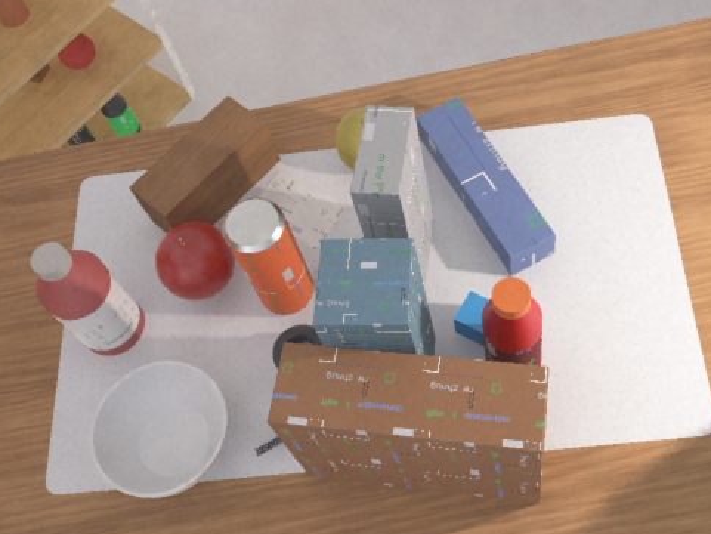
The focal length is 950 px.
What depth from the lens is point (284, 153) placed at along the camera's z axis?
98.8cm

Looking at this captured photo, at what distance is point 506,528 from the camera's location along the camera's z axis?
0.78 metres

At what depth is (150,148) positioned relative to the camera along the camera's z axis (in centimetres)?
101.8

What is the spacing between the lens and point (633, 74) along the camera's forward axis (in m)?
0.96

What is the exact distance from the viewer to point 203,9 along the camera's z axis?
232.2cm

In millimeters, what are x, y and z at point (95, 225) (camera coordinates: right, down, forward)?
(-264, -42, 984)

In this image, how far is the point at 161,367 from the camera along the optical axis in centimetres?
85.1

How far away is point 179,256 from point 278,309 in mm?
102

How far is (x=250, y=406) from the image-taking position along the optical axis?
34.13 inches

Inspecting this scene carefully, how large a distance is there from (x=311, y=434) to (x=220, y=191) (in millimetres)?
321

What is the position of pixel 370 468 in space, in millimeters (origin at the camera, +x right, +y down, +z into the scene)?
(12, 162, 768)

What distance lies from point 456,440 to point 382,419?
5.5 centimetres

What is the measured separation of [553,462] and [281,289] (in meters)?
0.28

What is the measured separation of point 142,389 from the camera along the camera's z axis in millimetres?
864

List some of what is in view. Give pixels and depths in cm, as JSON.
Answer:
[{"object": "box", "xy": [487, 187], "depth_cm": 88.7}, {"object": "bottle", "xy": [87, 299], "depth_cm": 82.6}, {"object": "can", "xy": [269, 255], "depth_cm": 79.7}, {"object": "bowl", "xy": [158, 429], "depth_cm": 86.7}]
